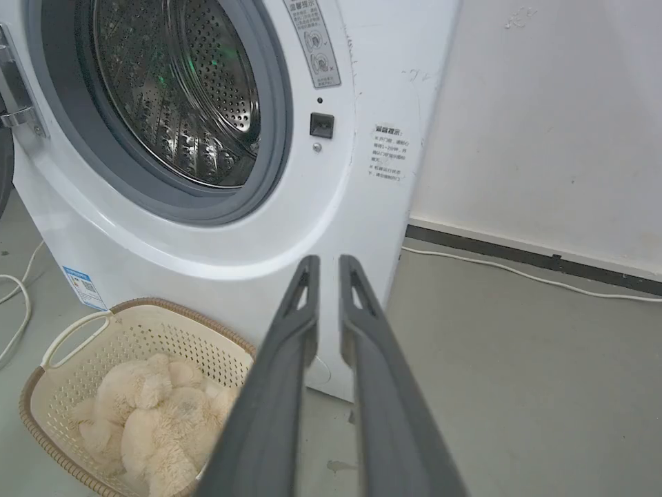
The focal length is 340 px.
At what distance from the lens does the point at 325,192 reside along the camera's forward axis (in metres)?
0.36

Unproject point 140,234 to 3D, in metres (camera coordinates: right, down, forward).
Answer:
(-0.296, -0.022, 0.511)

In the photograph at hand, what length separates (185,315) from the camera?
55.3 cm

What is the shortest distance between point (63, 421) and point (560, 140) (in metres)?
1.04

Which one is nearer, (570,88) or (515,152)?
(570,88)

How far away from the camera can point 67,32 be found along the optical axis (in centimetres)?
39.1

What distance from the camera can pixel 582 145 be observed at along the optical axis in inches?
28.15

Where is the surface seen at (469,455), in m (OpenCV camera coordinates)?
(0.226, 0.338, 0.553)

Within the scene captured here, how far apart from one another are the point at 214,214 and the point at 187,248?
0.324 ft

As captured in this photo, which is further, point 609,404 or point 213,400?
point 609,404

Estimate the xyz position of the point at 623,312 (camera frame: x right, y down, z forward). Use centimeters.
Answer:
(69.8, 15.3, 80.9)

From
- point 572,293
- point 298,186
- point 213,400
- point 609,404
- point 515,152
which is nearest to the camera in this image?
point 298,186

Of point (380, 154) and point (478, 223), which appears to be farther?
point (478, 223)

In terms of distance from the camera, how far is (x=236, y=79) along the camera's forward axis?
409mm

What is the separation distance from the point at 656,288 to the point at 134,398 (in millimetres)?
1148

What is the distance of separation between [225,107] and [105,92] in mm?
193

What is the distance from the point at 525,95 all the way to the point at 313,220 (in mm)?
596

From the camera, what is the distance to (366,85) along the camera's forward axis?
0.882ft

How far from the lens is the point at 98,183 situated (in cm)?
47.5

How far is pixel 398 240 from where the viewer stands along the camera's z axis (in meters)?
0.35

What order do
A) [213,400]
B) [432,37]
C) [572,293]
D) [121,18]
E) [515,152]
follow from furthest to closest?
[572,293] → [515,152] → [213,400] → [121,18] → [432,37]

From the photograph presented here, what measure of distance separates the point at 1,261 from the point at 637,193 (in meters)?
1.53

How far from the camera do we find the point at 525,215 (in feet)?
2.75
